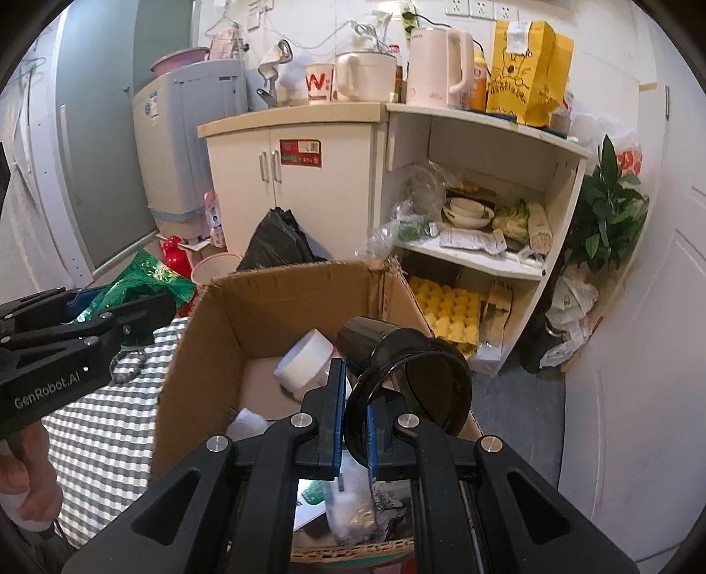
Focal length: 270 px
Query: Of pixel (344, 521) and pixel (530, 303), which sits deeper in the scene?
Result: pixel (530, 303)
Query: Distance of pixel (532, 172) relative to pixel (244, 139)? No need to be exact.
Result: about 96 cm
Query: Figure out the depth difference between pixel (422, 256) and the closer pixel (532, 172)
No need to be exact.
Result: about 35 cm
